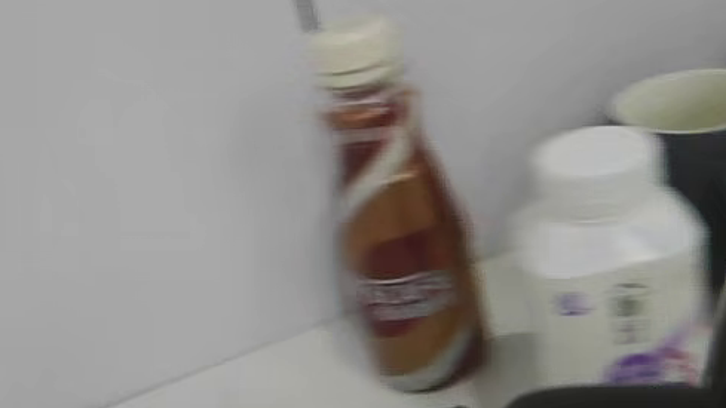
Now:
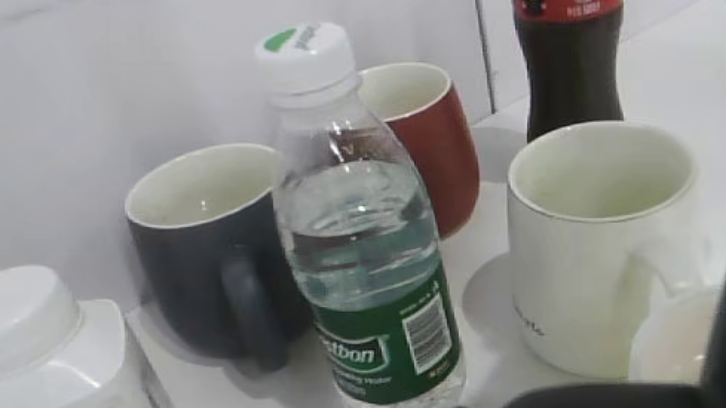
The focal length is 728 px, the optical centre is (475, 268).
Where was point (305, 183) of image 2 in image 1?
out of view
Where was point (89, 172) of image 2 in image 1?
[558, 88]
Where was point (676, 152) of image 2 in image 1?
out of view
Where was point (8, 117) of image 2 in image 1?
[511, 22]
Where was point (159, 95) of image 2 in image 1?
[633, 17]
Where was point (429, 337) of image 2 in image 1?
out of view
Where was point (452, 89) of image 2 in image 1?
out of view
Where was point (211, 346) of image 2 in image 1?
hidden
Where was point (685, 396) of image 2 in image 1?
on the gripper
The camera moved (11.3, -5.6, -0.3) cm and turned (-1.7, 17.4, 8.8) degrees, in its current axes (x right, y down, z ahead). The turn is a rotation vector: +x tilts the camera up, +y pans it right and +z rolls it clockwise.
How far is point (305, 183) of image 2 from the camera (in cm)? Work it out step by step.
In image 1: out of view, so can't triangulate
Estimated depth ≈ 25.8 cm
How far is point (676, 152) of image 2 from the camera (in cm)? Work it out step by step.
In image 1: out of view, so can't triangulate
Estimated depth ≈ 31.8 cm
